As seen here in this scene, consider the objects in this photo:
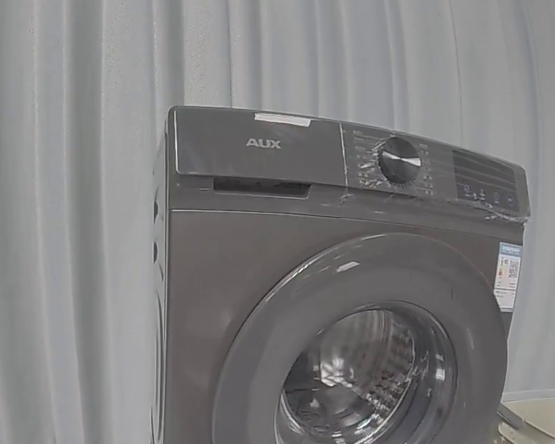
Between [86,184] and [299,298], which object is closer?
[299,298]

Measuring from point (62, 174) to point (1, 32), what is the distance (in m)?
0.389

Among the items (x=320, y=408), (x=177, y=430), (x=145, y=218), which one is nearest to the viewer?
(x=177, y=430)

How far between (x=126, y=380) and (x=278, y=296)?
63.4 cm

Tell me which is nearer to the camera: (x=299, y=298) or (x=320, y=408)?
(x=299, y=298)

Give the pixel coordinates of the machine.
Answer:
(332,359)

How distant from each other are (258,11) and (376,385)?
3.044 ft

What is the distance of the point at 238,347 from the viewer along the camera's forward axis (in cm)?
42.8

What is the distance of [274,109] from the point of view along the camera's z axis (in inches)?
40.83

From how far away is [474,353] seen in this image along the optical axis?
562 mm

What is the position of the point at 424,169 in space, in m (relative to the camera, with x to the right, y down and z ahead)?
(0.205, -0.078, 0.554)

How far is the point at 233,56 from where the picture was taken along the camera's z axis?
932mm

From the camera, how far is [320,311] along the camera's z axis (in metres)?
0.474

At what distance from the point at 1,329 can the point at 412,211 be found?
856 millimetres

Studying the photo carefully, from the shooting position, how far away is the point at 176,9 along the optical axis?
907 mm

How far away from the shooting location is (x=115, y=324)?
84.6cm

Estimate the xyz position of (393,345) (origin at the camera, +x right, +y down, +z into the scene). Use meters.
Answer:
(0.212, 0.202, 0.658)

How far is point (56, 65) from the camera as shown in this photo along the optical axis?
2.419 ft
